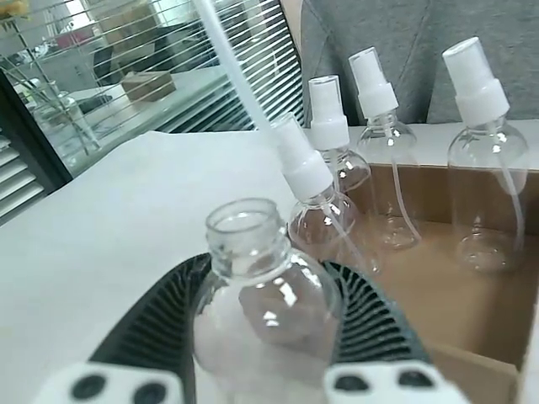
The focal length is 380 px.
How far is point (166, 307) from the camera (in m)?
0.10
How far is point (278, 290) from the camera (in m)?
0.10
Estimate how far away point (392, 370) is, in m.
0.08
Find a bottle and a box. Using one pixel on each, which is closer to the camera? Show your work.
Bottle: pixel (487, 159), depth ≈ 21.0 cm
Box: pixel (148, 86), depth ≈ 90.8 cm
Compare the depths: 21.0 < 90.8
Closer: bottle
